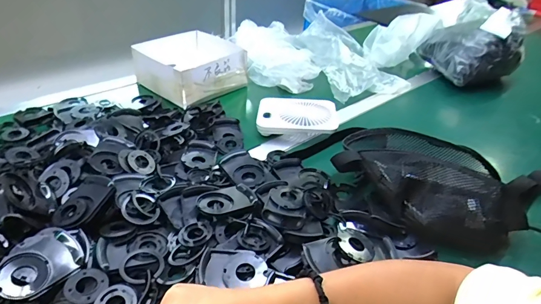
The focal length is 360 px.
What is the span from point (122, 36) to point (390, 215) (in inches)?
60.84

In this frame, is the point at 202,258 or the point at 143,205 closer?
the point at 202,258

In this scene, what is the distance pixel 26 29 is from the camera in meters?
1.549

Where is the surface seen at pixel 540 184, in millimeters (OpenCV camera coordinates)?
(448, 54, 598)

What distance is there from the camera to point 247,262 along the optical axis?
444 mm

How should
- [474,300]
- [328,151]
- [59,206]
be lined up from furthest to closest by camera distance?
[328,151], [59,206], [474,300]

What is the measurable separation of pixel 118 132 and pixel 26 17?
4.233 ft

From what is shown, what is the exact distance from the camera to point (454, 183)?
54.6 centimetres

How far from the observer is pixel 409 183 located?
22.37 inches

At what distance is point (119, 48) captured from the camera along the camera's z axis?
169.6 cm

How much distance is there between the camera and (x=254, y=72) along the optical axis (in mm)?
922

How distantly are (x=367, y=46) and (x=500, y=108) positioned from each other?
1.316 feet

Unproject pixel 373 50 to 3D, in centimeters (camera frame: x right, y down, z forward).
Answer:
(30.4, -30.0, 106.8)

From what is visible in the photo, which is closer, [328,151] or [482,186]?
[482,186]

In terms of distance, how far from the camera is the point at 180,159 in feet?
2.055

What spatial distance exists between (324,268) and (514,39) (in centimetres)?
88.8

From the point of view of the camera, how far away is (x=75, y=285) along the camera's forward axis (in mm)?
403

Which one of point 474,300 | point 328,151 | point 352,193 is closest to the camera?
point 474,300

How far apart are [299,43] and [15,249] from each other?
0.823m

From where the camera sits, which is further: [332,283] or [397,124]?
[397,124]

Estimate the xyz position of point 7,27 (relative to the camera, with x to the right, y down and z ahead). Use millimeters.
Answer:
(-1104, -522, 1515)

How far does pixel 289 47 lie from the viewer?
100.2cm

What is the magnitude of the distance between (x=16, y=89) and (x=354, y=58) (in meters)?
1.532
